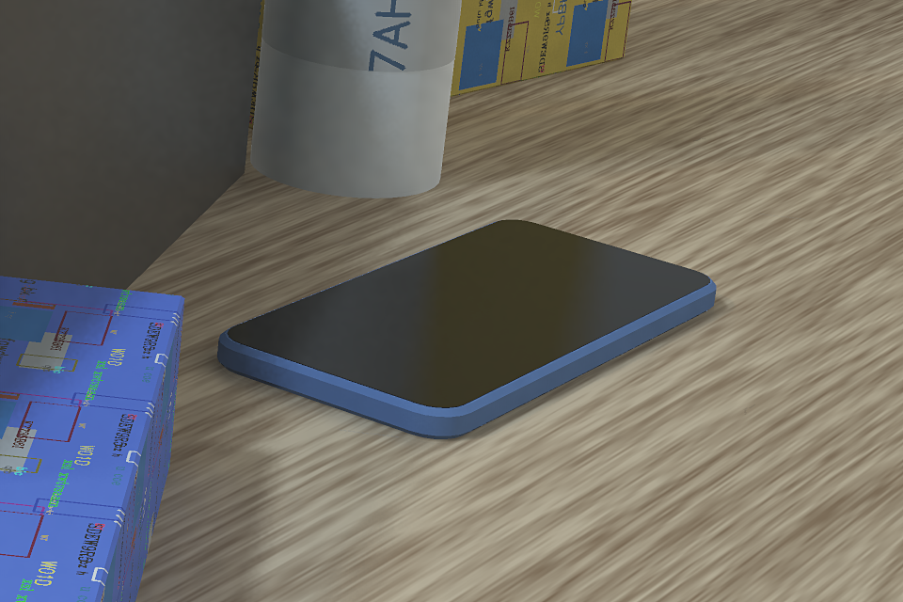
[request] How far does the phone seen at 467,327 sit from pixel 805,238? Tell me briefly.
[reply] 174 mm
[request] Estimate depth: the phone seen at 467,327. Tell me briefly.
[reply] The depth is 749 mm.
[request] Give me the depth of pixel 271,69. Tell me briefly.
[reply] Roughly 873 mm from the viewpoint.
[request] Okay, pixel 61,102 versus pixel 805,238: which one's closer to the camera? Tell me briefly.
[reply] Pixel 61,102 is closer.
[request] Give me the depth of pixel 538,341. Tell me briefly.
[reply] The camera is 745 mm from pixel 538,341.
